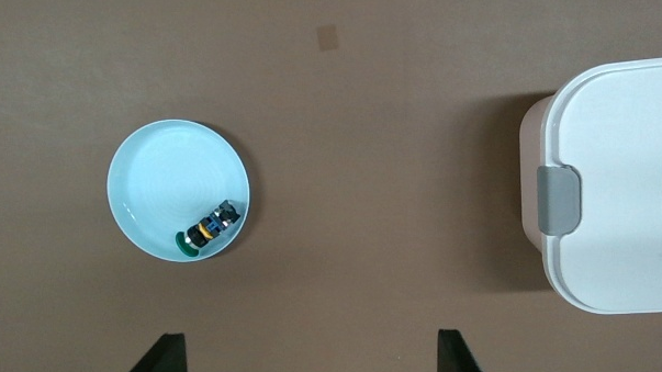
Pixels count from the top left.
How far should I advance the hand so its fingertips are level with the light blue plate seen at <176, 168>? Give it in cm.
39.2 cm more.
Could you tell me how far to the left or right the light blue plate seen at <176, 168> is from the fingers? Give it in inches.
About 8.1 in left.
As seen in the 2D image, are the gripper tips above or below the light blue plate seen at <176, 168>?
The gripper tips appear below the light blue plate seen at <176, 168> in the 2D image.
